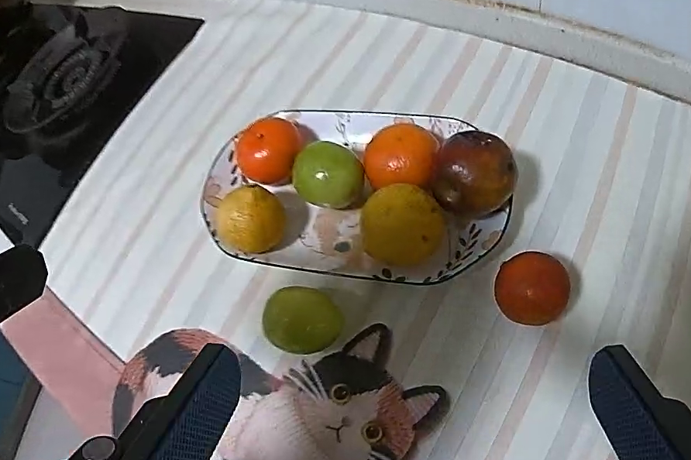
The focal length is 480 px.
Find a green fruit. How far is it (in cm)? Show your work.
Position in the image: (304, 318)
Opposite edges: (261, 320), (345, 320)
Apparent span = 345 - 261 = 84 px
True span ≈ 6.2 cm
Depth = focal length * true span / apparent span = 480 * 6.2 / 84 = 35.4 cm
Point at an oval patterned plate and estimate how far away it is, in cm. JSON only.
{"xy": [479, 247], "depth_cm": 36.2}
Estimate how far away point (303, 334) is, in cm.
32.9
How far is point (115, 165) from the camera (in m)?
0.49
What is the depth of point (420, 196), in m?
0.34
